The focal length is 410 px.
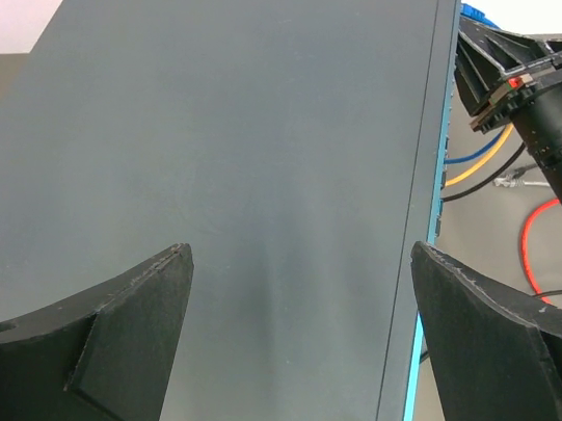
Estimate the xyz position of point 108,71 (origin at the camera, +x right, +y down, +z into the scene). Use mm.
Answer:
(-116, -94, 273)

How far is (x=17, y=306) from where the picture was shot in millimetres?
221

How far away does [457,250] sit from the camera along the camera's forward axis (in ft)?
1.911

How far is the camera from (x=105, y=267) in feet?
0.765

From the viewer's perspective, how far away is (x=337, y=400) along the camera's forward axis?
0.225 m

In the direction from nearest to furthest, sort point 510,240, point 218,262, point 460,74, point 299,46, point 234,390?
point 234,390, point 218,262, point 299,46, point 460,74, point 510,240

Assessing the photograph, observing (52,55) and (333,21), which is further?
(333,21)

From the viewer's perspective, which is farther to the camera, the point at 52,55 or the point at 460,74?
the point at 460,74

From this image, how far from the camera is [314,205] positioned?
260 millimetres

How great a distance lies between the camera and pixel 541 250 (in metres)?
0.591

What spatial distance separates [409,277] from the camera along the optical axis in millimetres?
252

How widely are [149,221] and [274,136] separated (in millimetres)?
97

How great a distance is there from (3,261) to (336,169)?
0.201 m

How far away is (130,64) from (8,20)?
45.7cm

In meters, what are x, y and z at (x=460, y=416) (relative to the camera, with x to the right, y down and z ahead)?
(0.046, 0.053, 0.103)

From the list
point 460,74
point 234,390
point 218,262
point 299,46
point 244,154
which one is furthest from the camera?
point 460,74

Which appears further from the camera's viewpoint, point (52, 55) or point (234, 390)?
point (52, 55)

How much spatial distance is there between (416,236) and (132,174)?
0.603 ft

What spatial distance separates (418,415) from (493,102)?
1.279 ft

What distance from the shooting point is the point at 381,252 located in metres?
0.255

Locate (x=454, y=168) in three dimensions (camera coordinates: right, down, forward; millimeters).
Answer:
(275, -66, 628)

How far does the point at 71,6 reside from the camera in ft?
0.941

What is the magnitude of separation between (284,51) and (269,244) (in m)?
0.147
